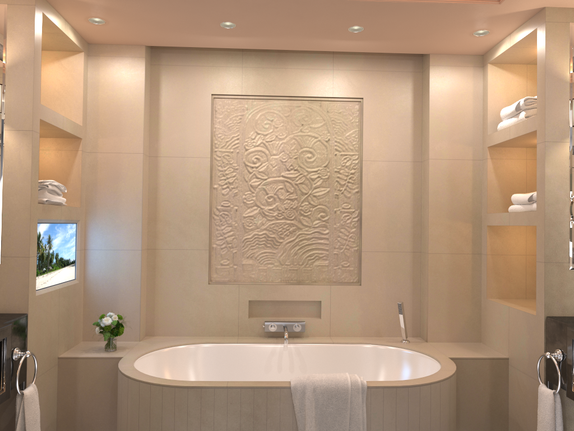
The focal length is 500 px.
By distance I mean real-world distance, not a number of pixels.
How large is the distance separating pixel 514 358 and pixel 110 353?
94.2 inches

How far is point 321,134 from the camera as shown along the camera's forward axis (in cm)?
353

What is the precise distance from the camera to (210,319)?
11.3ft

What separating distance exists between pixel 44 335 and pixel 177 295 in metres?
0.94

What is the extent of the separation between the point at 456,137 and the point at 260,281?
5.49 feet

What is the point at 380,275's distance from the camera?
3.50 meters

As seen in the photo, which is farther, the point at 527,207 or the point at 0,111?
the point at 527,207

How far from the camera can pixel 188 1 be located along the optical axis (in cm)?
265

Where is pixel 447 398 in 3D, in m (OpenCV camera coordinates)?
(0.83, 0.95, 2.58)

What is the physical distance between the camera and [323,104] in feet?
11.6

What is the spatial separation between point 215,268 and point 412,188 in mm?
1501

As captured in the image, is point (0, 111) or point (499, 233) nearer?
point (0, 111)

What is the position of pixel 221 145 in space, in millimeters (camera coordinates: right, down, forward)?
(-463, -491, 3496)

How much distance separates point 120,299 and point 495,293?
2480mm

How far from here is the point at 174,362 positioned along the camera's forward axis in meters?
3.16

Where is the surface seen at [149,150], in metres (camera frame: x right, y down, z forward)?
(-0.95, -0.45, 3.45)

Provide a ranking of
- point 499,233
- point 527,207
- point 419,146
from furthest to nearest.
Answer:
point 419,146, point 499,233, point 527,207

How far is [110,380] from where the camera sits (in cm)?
288

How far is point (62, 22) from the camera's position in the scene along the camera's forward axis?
2.87 metres

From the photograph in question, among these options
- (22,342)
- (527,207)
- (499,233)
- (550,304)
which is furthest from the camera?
(499,233)

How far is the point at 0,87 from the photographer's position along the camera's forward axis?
2.51 m

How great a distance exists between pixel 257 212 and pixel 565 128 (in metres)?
1.95

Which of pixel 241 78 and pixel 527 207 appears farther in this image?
pixel 241 78
